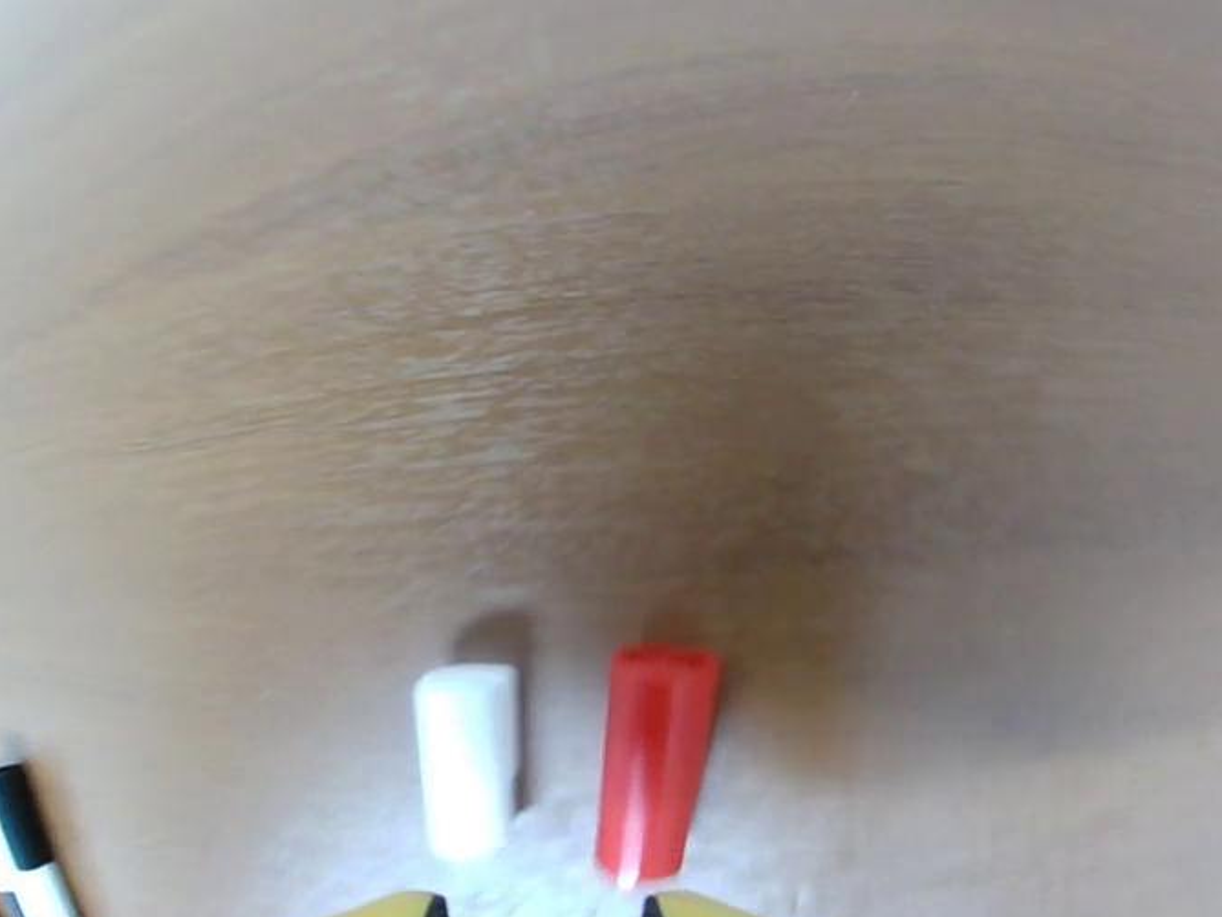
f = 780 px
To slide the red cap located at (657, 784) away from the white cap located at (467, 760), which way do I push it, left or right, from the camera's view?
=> right
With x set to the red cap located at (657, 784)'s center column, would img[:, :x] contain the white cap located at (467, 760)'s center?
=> yes
